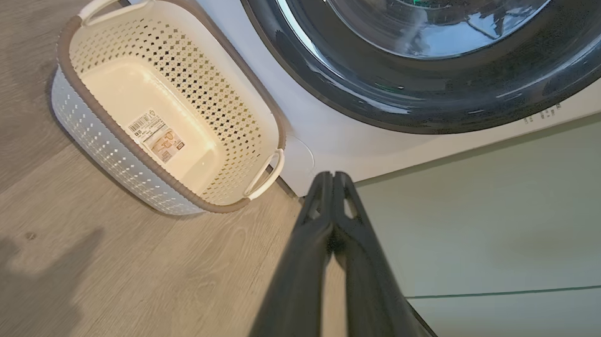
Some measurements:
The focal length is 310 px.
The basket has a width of 29.2 cm.
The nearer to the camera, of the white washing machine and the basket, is the white washing machine.
